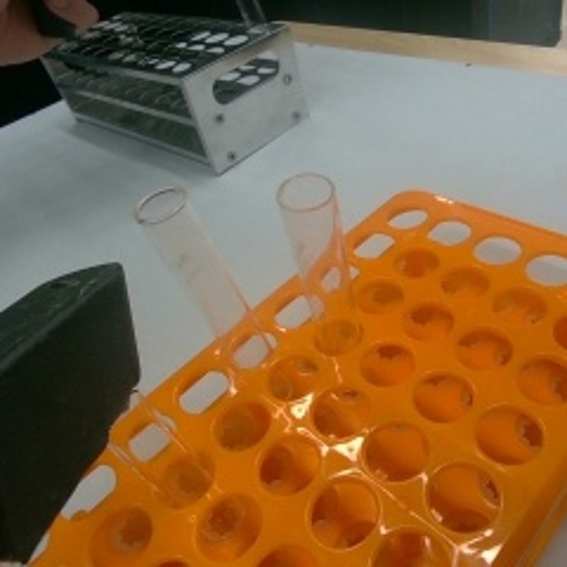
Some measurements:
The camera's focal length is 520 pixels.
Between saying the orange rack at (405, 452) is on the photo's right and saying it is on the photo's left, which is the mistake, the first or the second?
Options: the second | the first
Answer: the second
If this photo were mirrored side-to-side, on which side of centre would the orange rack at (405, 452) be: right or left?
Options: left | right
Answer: left
